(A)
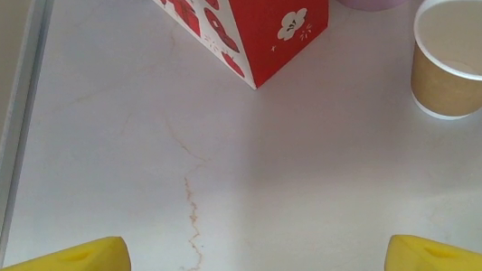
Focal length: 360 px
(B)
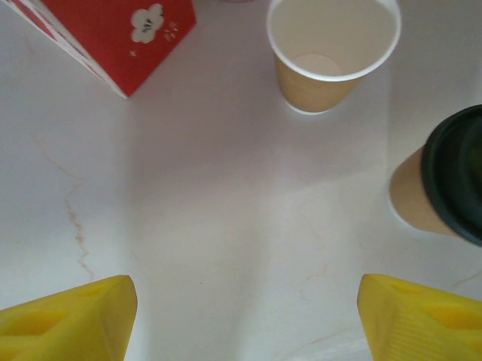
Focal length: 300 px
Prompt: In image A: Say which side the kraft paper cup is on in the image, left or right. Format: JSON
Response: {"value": "right"}

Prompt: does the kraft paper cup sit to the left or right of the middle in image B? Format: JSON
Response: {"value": "right"}

